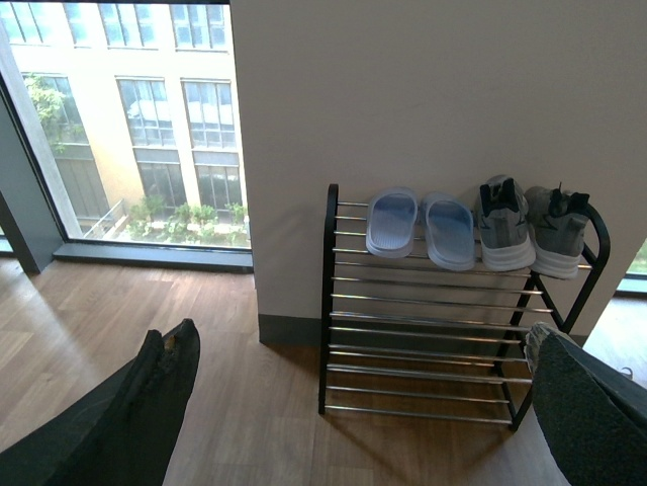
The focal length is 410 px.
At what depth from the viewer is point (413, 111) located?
2.438ft

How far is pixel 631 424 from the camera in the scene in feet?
0.227

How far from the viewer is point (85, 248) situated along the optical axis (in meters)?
1.532

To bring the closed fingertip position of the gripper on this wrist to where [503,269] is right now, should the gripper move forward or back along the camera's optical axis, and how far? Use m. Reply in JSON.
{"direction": "forward", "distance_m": 0.602}

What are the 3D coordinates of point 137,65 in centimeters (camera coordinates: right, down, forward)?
(-55.3, -54.8, 119.5)

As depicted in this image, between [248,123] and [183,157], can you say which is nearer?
[248,123]

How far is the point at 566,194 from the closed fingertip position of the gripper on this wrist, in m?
0.685

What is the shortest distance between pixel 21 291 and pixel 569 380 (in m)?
1.670

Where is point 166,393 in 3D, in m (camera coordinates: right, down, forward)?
(-0.032, 0.029, 0.082)

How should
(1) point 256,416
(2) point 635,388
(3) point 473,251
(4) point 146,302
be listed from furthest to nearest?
(4) point 146,302
(1) point 256,416
(3) point 473,251
(2) point 635,388

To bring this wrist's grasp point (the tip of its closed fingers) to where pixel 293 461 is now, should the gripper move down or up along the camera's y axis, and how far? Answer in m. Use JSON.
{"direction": "down", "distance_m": 0.441}

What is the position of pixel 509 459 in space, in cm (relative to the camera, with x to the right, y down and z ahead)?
(41.2, 46.6, 88.7)

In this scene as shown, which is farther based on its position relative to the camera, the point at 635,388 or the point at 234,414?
the point at 234,414

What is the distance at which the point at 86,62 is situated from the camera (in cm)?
120.9

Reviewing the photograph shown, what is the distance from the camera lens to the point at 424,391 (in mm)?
1033

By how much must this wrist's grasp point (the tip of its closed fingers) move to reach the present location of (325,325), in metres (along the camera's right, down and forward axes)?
(-0.005, 0.139, 0.746)

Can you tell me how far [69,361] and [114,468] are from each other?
127.7 centimetres

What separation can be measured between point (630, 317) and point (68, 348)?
1724 mm

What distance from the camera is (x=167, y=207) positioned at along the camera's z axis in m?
1.467

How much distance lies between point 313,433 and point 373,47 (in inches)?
32.14

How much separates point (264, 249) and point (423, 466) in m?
0.596

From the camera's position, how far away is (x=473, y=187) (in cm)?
80.4

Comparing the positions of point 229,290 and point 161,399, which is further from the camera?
point 229,290

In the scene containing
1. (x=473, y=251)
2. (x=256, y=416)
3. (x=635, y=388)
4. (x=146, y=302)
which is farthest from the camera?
(x=146, y=302)

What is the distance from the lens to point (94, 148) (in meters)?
1.377

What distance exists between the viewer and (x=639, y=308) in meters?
1.315

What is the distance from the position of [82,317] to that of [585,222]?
1351mm
